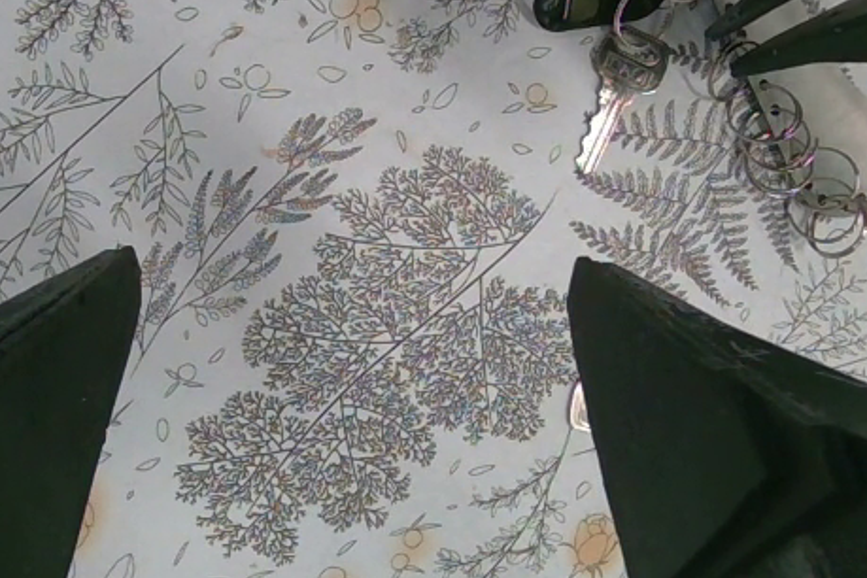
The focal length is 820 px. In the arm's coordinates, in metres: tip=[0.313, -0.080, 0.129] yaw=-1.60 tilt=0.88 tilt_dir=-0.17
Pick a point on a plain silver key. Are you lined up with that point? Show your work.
Plain silver key: pixel (629, 55)
Spot straight below the gripper: (291, 234)
Offset right in the image ≈ 0.117 m
Offset up in the image ≈ 0.061 m
Image right, in the arm's axes = (cos(yaw), sin(yaw)) = (cos(-1.60), sin(-1.60)) = (-0.029, -1.000)
Image up, in the arm's axes = (-sin(yaw), cos(yaw)) = (1.000, -0.029)
Move = offset right × image right + offset up × image up = 0.117 × (-0.029, -1.000) + 0.061 × (1.000, -0.029) = (0.058, -0.119) m
New position = tip + move = (0.313, -0.080) + (0.058, -0.119) = (0.371, -0.199) m
Length of the move = √(0.058² + (-0.119)²) = 0.132 m
Lined up (within 0.02 m)? 0.132 ≥ 0.02, so no
